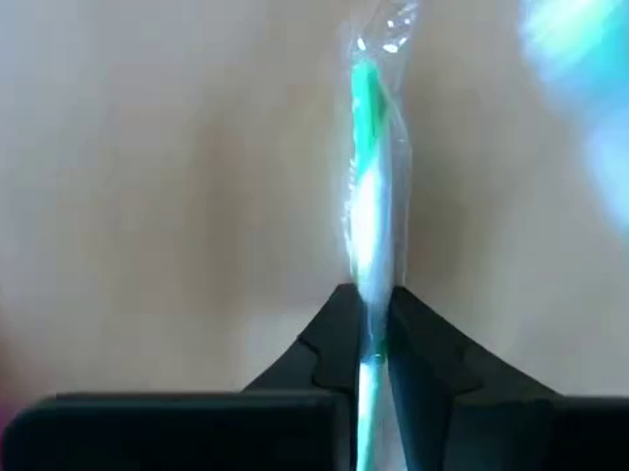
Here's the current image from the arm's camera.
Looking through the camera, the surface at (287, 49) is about 0.097 m away.
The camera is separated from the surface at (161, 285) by 0.109 m.
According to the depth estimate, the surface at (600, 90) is 0.107 m from the camera.
